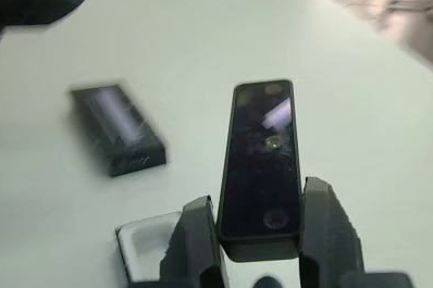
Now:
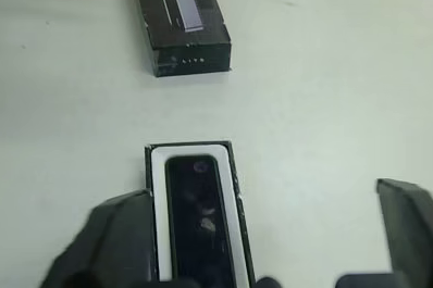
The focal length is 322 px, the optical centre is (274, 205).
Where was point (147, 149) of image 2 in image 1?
[116, 231]
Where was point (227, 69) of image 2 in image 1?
[166, 162]
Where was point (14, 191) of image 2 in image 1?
out of view
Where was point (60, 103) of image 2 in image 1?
[31, 212]
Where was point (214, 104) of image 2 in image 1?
[161, 189]
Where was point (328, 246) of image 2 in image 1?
[273, 274]
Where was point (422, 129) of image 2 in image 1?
[323, 177]
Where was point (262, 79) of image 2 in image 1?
[195, 165]
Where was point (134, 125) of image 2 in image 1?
[98, 217]
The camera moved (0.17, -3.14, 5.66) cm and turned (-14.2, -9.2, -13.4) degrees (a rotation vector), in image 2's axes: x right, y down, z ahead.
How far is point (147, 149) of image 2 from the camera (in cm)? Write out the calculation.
Match in image 1: (116, 231)
Lens distortion: small
Without the rotation = (116, 231) rotated by (14.2, 9.2, 13.4) degrees = (180, 122)
Disparity in x = 180 − 147 = 33 px
Pixels from centre = 180 − 274 = -94 px
Depth = (focal length × move right − pixels from centre × move ahead) / disparity = (322 × 0.17 − (-94) × 5.66) / 33 = (54.74 − (-532.04)) / 33 = 586.78 / 33 = 17.8 cm
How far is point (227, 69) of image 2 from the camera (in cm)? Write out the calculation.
Match in image 1: (166, 162)
Lens distortion: small
Without the rotation = (166, 162) rotated by (14.2, 9.2, 13.4) degrees = (238, 61)
Disparity in x = 238 − 227 = 11 px
Pixels from centre = 238 − 274 = -36 px
Depth = (focal length × move right − pixels from centre × move ahead) / disparity = (322 × 0.17 − (-36) × 5.66) / 11 = (54.74 − (-203.76)) / 11 = 258.5 / 11 = 23.5 cm
